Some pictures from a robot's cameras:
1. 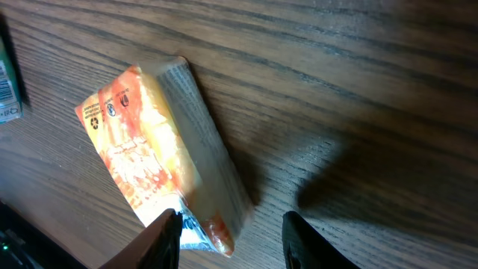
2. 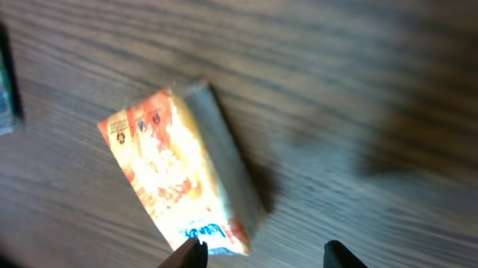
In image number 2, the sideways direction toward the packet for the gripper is left.
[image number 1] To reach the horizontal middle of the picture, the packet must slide right.
